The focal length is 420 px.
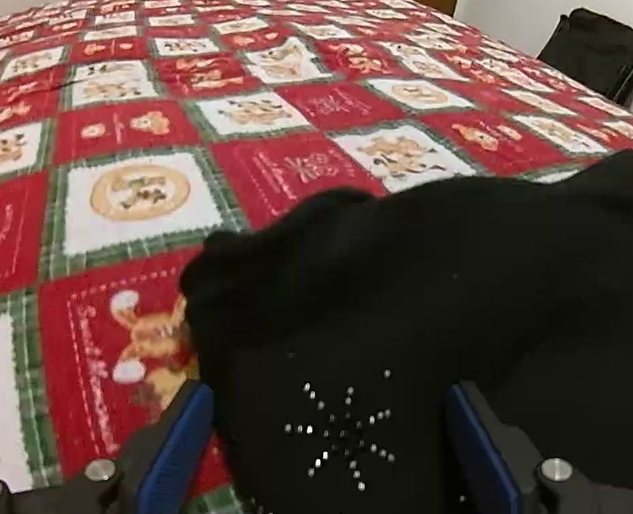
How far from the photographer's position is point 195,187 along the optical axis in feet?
0.67

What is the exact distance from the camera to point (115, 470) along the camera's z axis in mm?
69

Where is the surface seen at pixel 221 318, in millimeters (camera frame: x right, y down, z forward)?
(-30, 19, 127)

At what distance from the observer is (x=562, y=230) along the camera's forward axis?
13.3 centimetres

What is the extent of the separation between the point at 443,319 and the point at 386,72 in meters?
0.37

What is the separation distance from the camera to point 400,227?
0.448 ft

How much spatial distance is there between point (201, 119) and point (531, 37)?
2.72 metres

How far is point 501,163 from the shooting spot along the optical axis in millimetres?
268

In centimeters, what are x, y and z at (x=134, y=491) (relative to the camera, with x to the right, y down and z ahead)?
(-3.6, 4.5, 6.6)

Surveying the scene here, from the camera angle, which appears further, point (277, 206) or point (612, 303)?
point (277, 206)

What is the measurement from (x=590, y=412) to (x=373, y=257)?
87 millimetres

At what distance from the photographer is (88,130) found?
0.786 ft

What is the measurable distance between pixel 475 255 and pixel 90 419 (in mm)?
133

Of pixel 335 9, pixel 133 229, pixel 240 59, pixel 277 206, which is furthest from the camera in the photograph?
pixel 335 9

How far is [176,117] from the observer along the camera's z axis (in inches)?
10.71

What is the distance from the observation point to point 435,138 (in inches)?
11.43

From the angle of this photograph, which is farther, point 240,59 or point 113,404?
point 240,59

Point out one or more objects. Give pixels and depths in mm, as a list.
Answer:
- black bag (595, 49): 1677 mm
